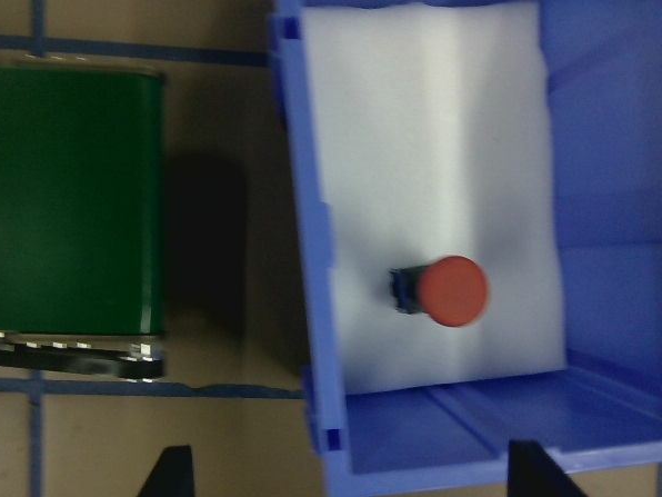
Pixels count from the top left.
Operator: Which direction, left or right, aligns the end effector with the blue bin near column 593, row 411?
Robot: Right
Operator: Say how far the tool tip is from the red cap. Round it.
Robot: 17cm
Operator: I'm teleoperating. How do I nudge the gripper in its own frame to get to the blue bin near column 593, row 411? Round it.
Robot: Right 16cm, down 5cm and forward 15cm
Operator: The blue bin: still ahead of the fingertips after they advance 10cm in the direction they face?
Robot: Yes
